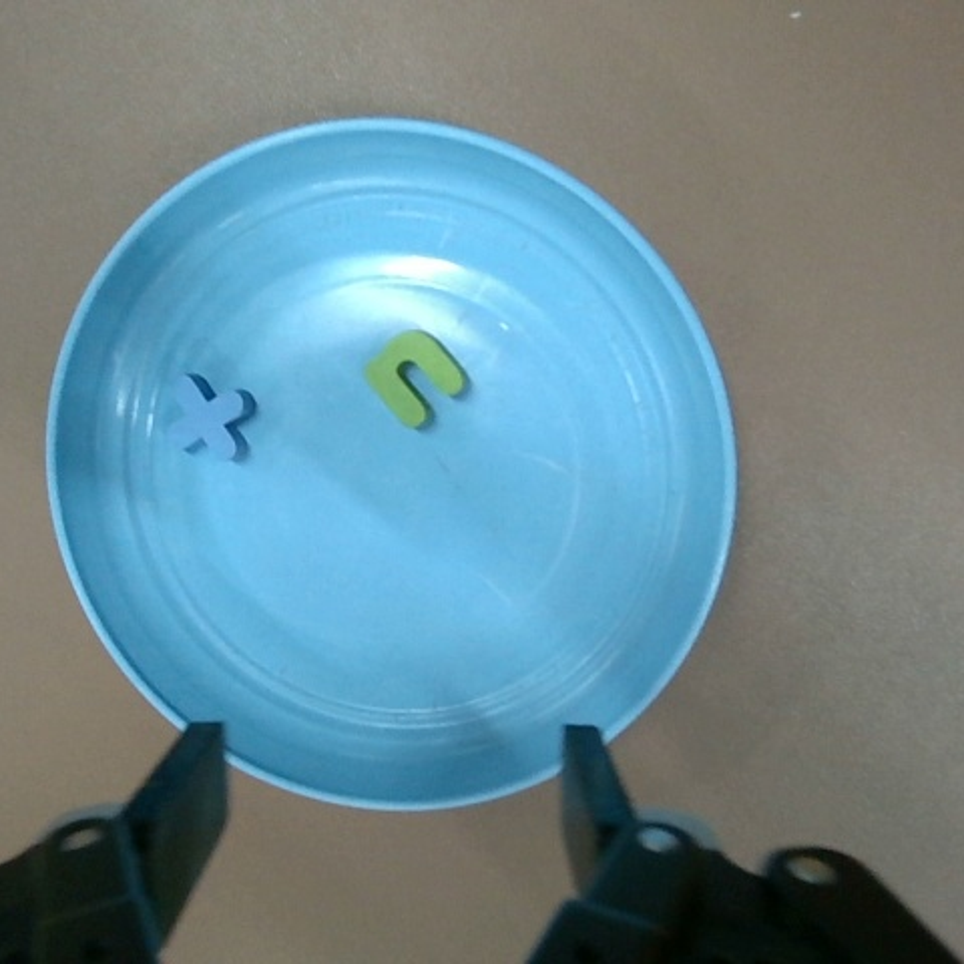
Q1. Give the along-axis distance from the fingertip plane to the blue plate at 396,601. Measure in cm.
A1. 8.8cm.

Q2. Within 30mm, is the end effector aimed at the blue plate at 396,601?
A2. Yes.

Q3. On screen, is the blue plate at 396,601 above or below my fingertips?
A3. Above.

